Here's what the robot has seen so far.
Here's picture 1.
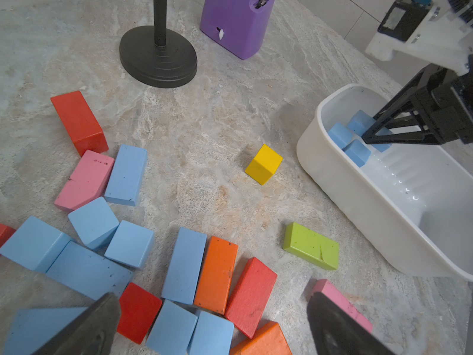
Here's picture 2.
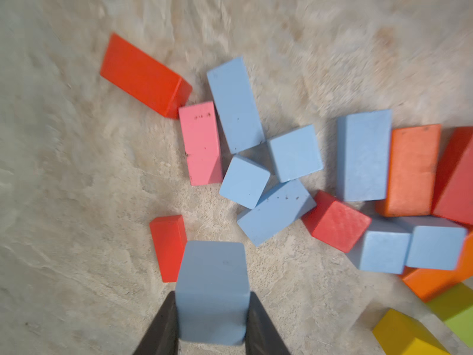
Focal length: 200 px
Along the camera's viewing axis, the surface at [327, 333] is 198 mm out.
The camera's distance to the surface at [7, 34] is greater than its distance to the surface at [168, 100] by 20 mm.
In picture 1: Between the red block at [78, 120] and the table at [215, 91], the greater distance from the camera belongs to the table.
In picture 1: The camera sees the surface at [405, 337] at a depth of 231 mm.
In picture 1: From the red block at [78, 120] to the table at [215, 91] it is 183 mm.
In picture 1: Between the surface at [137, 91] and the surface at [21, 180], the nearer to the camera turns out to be the surface at [21, 180].
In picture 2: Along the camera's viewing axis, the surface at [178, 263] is 176 mm out.
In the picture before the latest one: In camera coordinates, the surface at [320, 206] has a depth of 271 mm.
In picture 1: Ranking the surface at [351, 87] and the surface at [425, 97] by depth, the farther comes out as the surface at [351, 87].
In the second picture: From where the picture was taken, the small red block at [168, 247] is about 173 mm away.
